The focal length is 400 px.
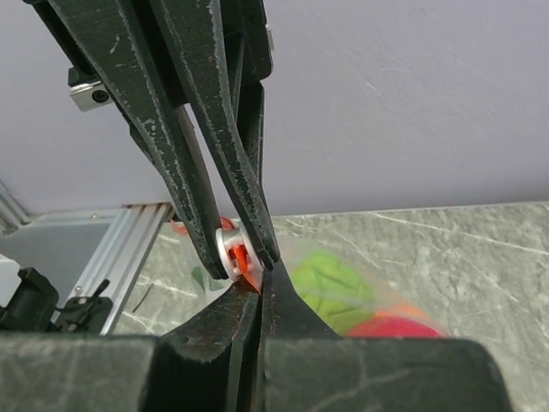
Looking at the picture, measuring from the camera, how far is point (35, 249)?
2.225ft

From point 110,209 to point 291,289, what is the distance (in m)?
0.680

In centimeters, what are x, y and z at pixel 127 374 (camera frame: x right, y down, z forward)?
(-1.2, 1.3, 3.2)

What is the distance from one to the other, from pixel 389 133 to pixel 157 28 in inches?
19.00

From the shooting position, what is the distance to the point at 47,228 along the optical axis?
0.717 m

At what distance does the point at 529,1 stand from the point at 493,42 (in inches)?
1.92

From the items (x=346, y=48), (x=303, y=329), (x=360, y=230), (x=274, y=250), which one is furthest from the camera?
(x=360, y=230)

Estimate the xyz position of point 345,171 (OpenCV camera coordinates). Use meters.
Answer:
(0.104, -0.051, 0.594)

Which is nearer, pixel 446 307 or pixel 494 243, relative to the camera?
pixel 446 307

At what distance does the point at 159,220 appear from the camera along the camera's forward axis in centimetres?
67.3

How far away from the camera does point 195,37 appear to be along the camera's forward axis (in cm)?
10.0

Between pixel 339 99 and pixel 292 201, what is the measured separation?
184 millimetres

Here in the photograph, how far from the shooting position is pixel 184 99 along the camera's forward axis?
107 mm

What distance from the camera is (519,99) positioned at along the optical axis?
496mm

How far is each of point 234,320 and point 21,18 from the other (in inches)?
23.23

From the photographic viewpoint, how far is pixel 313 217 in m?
0.609

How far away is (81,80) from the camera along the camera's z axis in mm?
154

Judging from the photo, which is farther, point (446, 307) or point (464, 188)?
point (464, 188)

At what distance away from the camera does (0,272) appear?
0.391 meters

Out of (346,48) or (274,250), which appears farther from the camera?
(346,48)

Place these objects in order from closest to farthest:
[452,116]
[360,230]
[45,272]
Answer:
1. [452,116]
2. [360,230]
3. [45,272]

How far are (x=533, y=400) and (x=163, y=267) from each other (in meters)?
0.475

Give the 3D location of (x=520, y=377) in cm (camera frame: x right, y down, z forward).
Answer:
(24.1, 16.8, 38.1)
